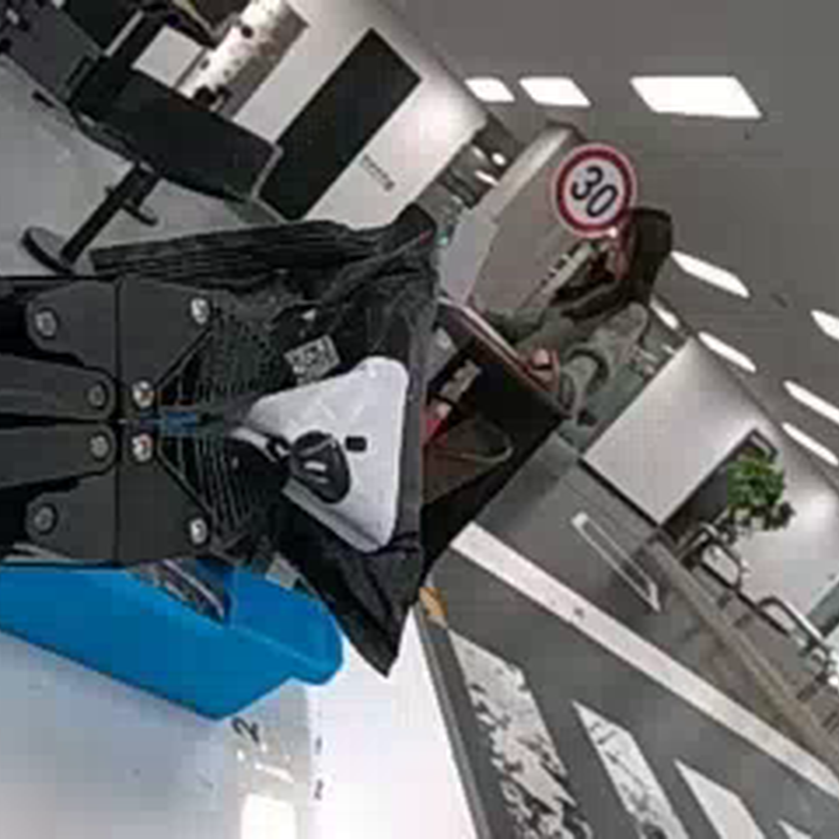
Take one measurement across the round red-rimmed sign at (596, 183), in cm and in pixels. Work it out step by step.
Physical size ≈ 42.5 cm
Endpoints: (561, 219), (623, 157)
Apparent size = √((623 − 561)² + (219 − 157)²) = 88 px
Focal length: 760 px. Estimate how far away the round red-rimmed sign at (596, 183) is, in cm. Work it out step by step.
Depth = focal length × physical size ÷ apparent size = 760 × 42.5 ÷ 88 = 367.0 cm
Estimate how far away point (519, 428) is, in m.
1.998
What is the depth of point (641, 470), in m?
6.654
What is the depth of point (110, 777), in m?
0.356
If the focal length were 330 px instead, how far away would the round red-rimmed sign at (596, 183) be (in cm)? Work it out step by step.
Depth = focal length × physical size ÷ apparent size = 330 × 42.5 ÷ 88 = 159.4 cm
